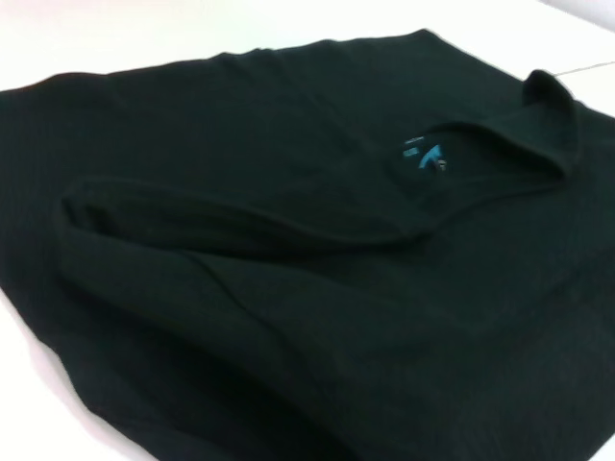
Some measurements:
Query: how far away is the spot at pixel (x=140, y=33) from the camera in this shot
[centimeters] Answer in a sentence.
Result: The z-distance from the camera to the spot at pixel (x=140, y=33) is 53.6 cm.
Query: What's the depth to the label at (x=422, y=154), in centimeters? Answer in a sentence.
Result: Along the camera's viewing axis, the label at (x=422, y=154) is 44.4 cm out.
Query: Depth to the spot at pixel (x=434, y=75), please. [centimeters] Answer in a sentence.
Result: In camera coordinates, the spot at pixel (x=434, y=75) has a depth of 57.2 cm.
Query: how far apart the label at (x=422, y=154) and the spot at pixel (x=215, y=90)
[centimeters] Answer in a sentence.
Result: A straight line from the label at (x=422, y=154) to the spot at pixel (x=215, y=90) would be 16.9 cm long.
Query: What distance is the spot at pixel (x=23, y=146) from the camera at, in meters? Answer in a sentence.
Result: The spot at pixel (x=23, y=146) has a depth from the camera of 0.359 m.
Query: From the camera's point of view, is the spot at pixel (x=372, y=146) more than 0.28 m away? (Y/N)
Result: Y
